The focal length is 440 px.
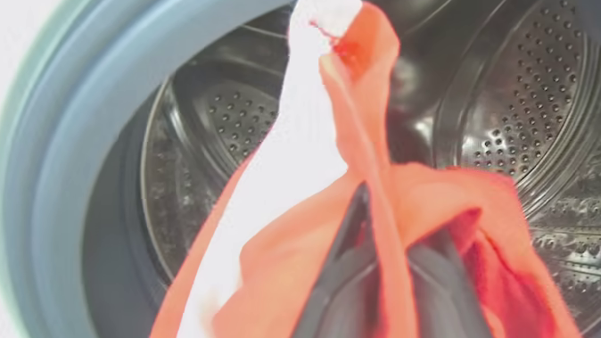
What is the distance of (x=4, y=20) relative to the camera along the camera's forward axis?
16.2cm

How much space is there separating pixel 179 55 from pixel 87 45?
3.1cm

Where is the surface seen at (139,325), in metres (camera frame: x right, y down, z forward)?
(-0.076, 0.076, 0.234)

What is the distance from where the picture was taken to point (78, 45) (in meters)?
0.16

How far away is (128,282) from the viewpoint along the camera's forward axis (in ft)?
0.73

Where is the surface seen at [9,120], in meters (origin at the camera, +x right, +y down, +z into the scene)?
(-0.103, -0.018, 0.181)

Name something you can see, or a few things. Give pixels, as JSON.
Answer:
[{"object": "steel drum", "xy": [555, 123]}, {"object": "white strip", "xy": [289, 142]}]

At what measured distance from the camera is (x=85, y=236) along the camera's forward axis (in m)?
0.20

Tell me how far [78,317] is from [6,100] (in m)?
0.10

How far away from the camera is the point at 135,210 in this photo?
0.22 m

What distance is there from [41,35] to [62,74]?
14mm

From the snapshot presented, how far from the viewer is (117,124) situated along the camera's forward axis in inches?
6.74

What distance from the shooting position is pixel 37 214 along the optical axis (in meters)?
0.19

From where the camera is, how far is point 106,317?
21.9cm
